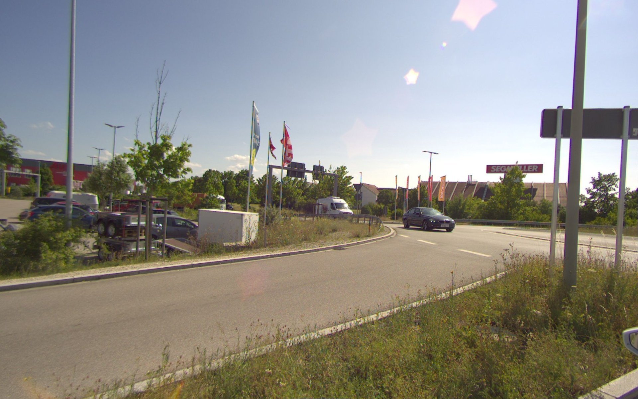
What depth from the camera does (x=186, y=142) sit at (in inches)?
383

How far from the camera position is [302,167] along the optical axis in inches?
1853

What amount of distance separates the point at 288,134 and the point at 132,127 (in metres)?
14.6

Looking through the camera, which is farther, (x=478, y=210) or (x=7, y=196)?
(x=7, y=196)

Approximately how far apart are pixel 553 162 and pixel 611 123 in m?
1.13

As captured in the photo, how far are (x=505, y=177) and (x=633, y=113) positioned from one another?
50.4 metres

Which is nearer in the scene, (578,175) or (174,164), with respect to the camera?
(578,175)

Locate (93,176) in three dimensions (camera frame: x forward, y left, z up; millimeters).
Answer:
(30516, 21224, 2294)

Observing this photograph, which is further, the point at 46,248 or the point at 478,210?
the point at 478,210

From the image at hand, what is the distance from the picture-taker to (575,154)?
4704 mm

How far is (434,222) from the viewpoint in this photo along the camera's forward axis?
20.1 metres

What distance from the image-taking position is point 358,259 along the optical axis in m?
8.33

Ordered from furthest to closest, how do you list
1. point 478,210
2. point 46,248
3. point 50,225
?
1. point 478,210
2. point 50,225
3. point 46,248

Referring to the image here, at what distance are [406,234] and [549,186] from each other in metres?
9.27

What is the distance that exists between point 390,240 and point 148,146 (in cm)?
880

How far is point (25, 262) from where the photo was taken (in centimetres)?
732

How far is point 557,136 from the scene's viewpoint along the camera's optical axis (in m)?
5.66

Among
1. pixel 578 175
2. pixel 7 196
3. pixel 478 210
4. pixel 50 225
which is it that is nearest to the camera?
pixel 578 175

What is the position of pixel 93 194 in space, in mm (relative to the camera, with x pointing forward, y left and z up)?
(36107, 25145, 784)

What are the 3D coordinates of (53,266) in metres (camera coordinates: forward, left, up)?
(7.15, 5.85, -1.36)

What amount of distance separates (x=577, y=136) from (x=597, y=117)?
1.35 m

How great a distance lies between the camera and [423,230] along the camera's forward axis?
1772 cm

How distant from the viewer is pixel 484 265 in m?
7.69
